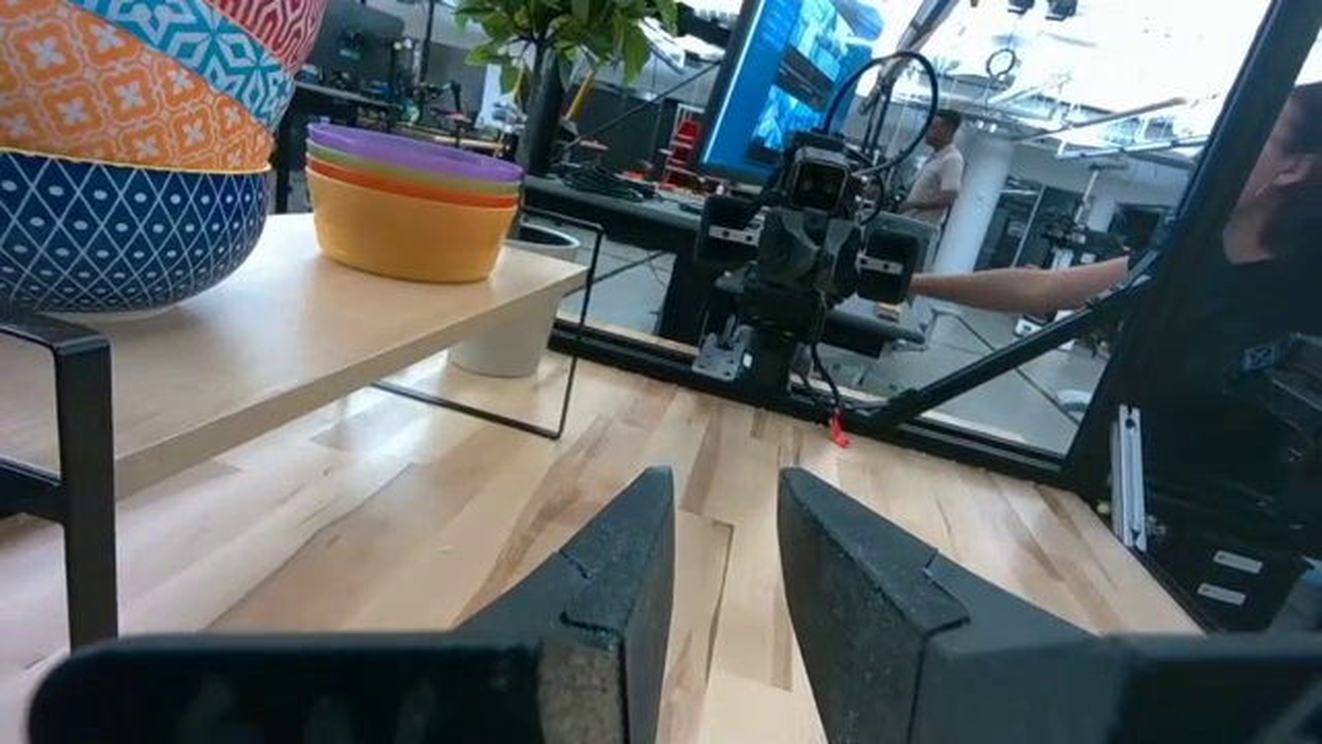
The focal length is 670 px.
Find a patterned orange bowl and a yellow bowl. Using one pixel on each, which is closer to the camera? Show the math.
Patterned orange bowl: pixel (104, 102), depth ~ 18.1 cm
Yellow bowl: pixel (410, 238), depth ~ 35.3 cm
Compare the depths: 18.1 < 35.3
Closer to the camera: patterned orange bowl
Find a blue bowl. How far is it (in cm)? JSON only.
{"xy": [127, 236], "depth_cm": 19.8}
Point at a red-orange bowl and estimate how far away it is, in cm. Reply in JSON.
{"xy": [374, 182], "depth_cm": 33.7}
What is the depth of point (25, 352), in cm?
19.3
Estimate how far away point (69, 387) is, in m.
0.138
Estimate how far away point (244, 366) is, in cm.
22.0
